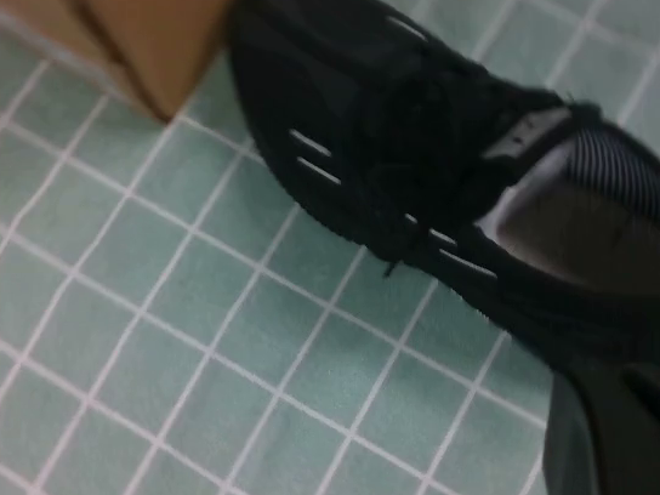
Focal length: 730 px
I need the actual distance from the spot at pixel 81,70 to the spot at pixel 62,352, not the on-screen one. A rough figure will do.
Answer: approx. 13 centimetres
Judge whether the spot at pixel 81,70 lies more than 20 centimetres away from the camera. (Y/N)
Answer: Y
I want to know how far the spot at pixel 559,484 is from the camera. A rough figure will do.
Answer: approx. 10 centimetres
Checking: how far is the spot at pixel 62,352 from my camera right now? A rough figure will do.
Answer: approx. 34 centimetres
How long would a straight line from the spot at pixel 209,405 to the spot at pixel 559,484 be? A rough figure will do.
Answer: approx. 24 centimetres
